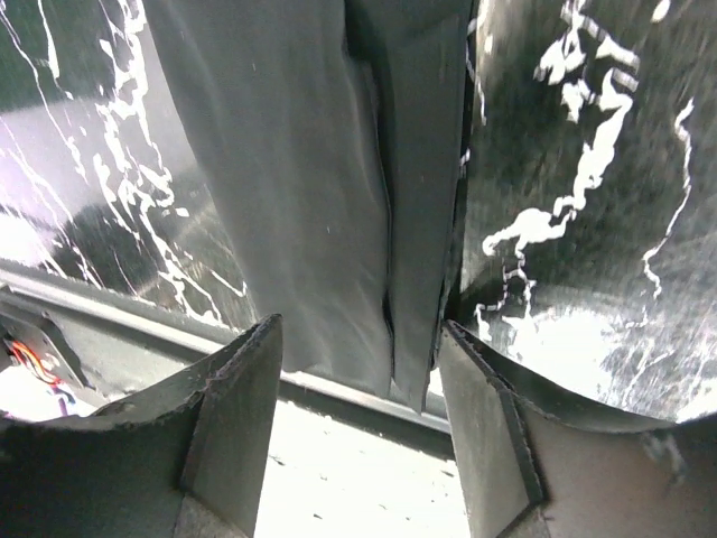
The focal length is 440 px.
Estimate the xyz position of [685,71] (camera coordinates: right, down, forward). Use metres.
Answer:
(0.062, -0.039, 0.084)

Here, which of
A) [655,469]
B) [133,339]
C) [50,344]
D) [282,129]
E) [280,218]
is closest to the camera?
[655,469]

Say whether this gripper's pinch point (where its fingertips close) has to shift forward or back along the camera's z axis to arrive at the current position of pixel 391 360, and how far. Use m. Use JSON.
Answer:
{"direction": "forward", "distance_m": 0.021}

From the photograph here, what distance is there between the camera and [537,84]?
0.10 metres

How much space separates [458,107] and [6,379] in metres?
0.58

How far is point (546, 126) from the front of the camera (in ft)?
0.33

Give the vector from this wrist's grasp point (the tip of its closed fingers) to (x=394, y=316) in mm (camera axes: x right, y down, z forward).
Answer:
(13, -4, 7)

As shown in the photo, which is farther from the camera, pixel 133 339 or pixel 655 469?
pixel 133 339

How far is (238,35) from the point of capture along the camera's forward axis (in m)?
0.12

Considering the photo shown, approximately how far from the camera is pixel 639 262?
10.8 cm

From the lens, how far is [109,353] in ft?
1.01

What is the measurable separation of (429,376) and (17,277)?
30.8 cm

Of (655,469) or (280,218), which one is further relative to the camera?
(280,218)

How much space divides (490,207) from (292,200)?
0.212 feet

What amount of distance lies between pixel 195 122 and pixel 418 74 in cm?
8.0

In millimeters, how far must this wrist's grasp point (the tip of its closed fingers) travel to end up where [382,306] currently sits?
13

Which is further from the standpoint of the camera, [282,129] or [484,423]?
[282,129]

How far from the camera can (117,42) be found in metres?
0.14

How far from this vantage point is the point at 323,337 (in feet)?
0.60

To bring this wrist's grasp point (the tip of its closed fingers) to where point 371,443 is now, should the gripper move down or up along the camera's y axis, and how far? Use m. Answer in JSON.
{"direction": "down", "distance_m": 0.064}

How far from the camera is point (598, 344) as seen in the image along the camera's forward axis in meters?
0.13

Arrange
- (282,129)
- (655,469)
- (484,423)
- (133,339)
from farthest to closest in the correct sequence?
(133,339) > (282,129) > (484,423) > (655,469)

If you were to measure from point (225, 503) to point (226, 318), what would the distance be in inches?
5.14

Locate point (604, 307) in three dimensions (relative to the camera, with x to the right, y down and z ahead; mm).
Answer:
(66, 9, 119)

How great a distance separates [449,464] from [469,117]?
0.15 m

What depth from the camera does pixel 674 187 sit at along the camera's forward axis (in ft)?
0.31

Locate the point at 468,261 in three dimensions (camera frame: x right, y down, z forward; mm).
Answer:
(31, -4, 131)
